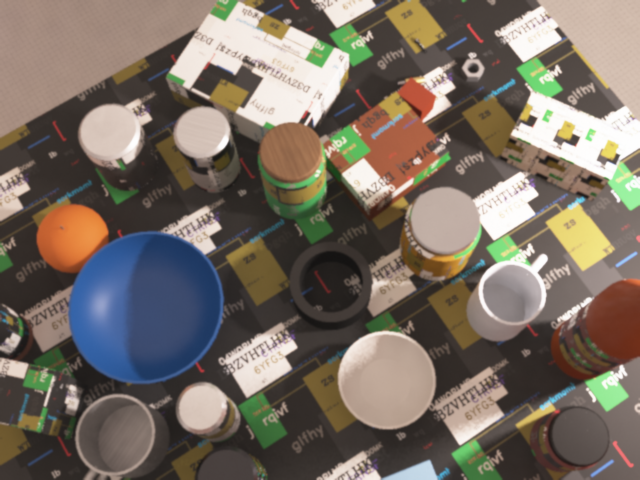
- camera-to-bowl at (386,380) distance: 100.5 centimeters
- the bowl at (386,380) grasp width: 11.2 centimeters
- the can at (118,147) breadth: 7.0 centimeters
